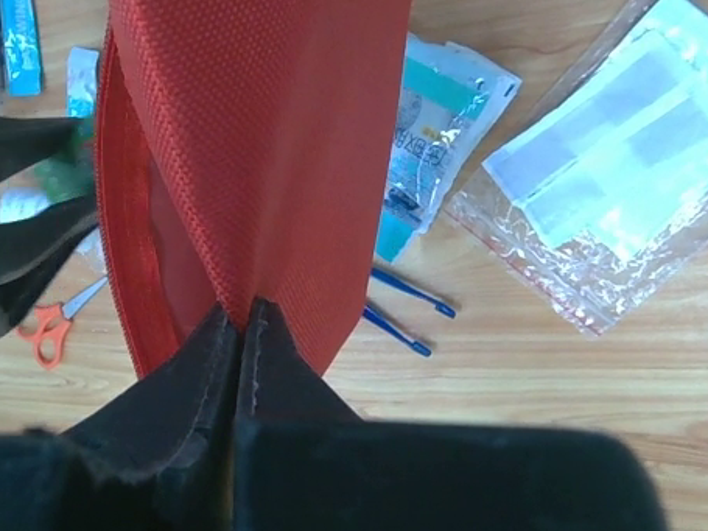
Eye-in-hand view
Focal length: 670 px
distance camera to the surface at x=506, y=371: 13.3 inches
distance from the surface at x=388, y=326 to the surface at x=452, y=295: 1.4 inches
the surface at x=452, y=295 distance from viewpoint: 13.2 inches
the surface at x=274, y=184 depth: 5.1 inches
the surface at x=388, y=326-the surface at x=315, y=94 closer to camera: the surface at x=315, y=94
